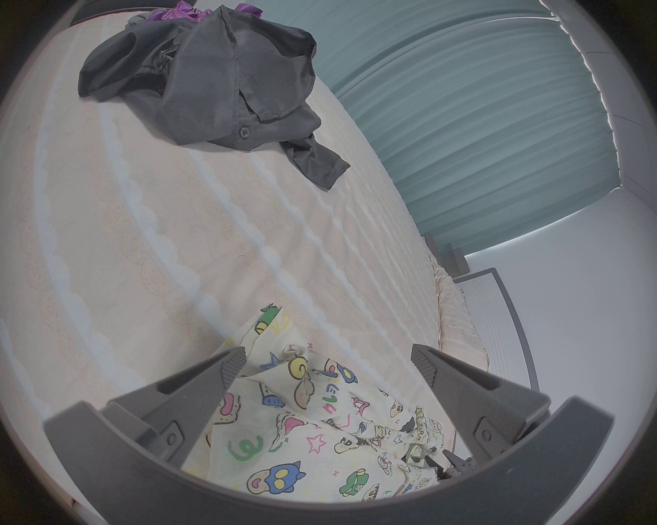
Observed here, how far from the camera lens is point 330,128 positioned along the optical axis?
18.61 inches

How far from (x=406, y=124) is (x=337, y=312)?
1.427 m

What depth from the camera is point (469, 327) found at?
2.627ft

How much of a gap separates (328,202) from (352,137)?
1.886 ft

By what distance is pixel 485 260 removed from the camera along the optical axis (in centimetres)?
121.5

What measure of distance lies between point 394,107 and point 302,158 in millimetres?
1268

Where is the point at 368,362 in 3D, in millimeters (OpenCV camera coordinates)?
(61, 150, 241)

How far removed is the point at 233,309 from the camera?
131 millimetres

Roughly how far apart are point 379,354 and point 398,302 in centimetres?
16.3

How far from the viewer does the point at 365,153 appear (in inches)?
28.04

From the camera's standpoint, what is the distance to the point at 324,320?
0.204m

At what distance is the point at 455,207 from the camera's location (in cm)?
123.5

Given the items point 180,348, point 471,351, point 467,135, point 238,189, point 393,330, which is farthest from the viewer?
point 467,135

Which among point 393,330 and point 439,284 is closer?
point 393,330

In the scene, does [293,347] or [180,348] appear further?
[293,347]

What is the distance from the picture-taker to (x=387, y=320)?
32.7cm

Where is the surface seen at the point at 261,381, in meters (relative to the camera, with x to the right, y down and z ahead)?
(-0.045, 0.082, 0.104)

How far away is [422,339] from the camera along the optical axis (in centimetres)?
46.5

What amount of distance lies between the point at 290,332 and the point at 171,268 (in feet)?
0.365

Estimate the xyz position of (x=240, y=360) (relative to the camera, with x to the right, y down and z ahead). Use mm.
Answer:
(-48, 54, 83)

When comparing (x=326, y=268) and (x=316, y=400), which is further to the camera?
(x=326, y=268)

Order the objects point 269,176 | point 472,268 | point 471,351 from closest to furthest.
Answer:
point 269,176 → point 471,351 → point 472,268

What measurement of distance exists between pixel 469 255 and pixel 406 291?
1.449 metres
